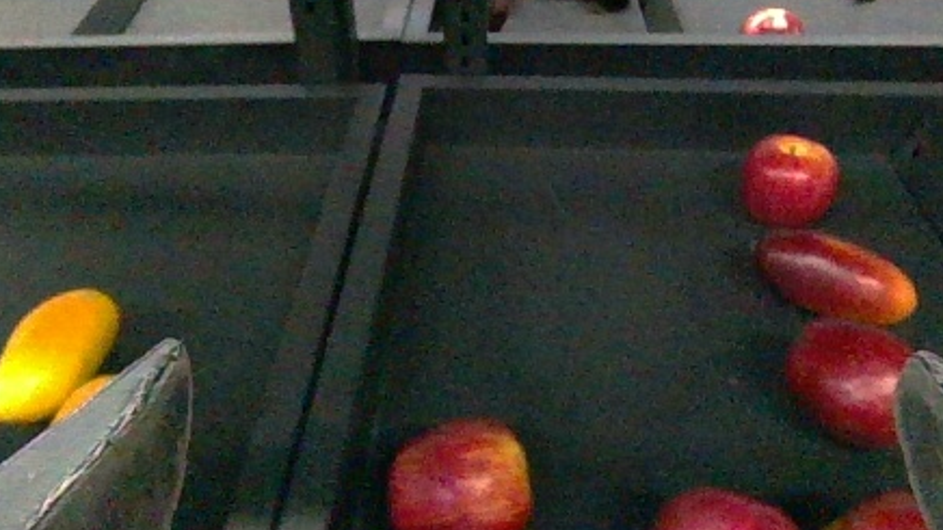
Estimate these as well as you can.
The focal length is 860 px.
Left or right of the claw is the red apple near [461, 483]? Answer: left
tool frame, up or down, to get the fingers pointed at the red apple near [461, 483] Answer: down
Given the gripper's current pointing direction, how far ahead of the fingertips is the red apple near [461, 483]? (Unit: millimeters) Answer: ~263 millimeters
